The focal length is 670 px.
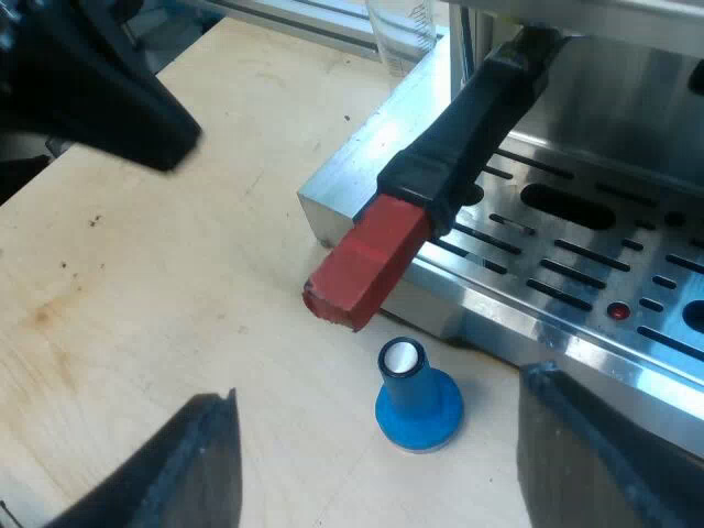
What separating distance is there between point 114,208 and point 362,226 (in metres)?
0.39

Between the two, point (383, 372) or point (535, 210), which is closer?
point (383, 372)

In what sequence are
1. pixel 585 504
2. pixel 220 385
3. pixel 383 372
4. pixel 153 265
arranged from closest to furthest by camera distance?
pixel 585 504 → pixel 383 372 → pixel 220 385 → pixel 153 265

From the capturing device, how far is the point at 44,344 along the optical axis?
0.49 meters

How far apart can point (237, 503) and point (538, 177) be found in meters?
0.33

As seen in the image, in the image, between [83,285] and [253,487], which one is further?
[83,285]

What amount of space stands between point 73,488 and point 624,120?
392 millimetres

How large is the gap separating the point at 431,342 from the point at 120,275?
252 millimetres

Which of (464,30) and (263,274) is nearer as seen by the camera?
(464,30)

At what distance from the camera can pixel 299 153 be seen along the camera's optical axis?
0.56 m

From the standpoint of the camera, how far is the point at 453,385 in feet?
1.27

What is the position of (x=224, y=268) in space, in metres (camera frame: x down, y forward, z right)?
(-0.005, 0.499, -0.102)

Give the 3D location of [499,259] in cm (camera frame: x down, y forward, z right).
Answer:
(-1.0, 38.0, 7.8)

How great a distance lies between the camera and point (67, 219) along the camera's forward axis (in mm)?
568

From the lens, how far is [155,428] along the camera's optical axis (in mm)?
431

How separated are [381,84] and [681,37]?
1.342 feet

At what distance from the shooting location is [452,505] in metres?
0.36

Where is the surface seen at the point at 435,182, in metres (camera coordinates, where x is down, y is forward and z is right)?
(-0.033, 0.236, 0.026)

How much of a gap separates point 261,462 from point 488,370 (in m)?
0.15

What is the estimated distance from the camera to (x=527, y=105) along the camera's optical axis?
10.63 inches

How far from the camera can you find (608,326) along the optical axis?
341 mm

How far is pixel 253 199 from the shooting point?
53.6cm

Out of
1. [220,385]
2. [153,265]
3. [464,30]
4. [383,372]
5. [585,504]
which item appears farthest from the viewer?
[153,265]
